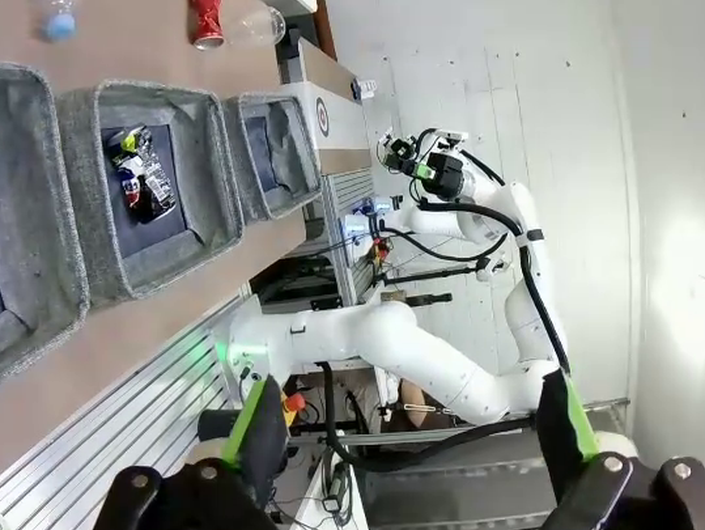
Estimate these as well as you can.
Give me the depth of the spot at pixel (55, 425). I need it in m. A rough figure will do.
0.38 meters.
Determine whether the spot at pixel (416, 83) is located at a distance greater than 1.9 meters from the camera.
Yes.
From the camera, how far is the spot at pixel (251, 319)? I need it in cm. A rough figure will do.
103 centimeters.
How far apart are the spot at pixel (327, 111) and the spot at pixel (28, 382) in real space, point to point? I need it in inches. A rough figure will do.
77 inches.
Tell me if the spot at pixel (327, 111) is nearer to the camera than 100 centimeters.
No.
